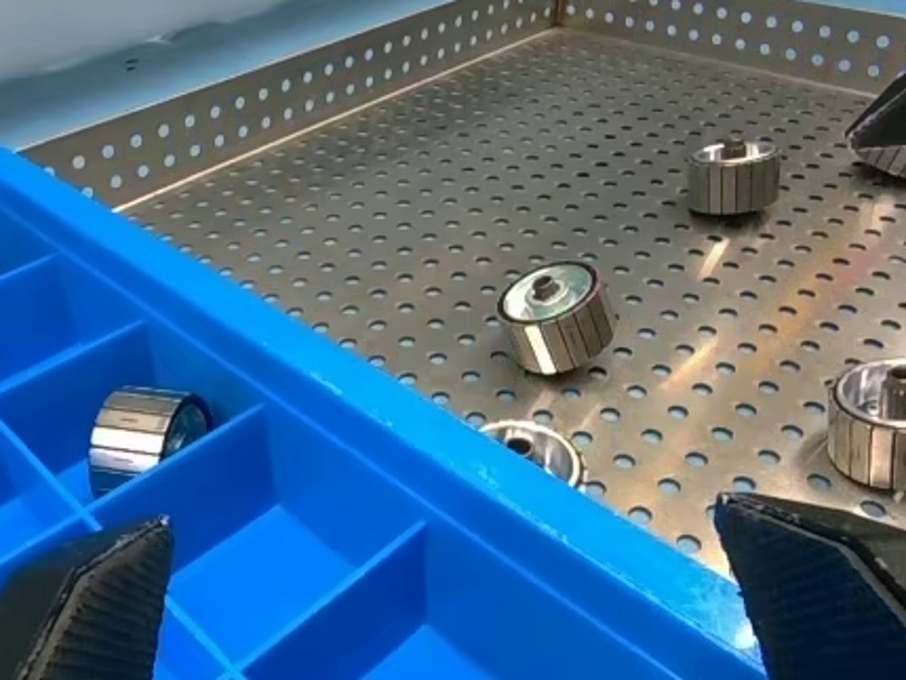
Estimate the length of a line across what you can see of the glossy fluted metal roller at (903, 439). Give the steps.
True span ≈ 3.8 cm
Opposite edges: (903, 361), (903, 489)
Span in the image = 489 - 361 = 128 px
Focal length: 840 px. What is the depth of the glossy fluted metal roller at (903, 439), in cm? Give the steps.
Depth = focal length × true span / span in the image = 840 × 3.8 / 128 = 24.9 cm
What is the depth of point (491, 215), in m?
0.37
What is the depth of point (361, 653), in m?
0.18
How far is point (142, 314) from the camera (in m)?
0.23
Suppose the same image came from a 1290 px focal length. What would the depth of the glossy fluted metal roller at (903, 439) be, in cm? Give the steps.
Depth = focal length × true span / span in the image = 1290 × 3.8 / 128 = 38.3 cm
